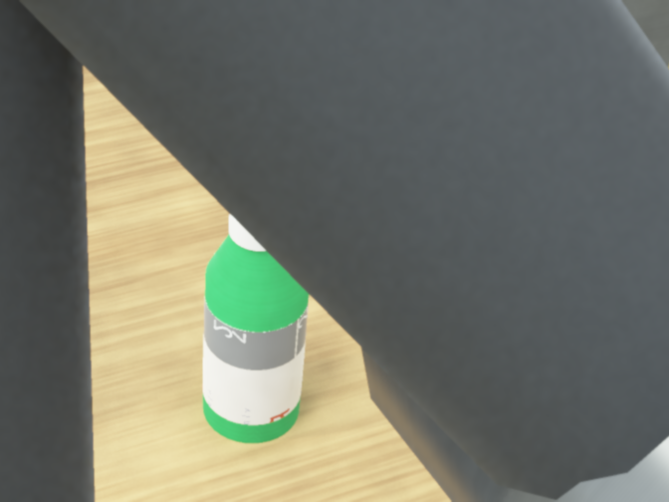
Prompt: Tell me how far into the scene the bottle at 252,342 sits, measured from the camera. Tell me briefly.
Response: Depth: 688 millimetres.

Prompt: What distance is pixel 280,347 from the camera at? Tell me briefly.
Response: About 695 millimetres.

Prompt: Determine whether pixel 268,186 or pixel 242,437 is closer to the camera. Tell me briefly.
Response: Pixel 268,186.

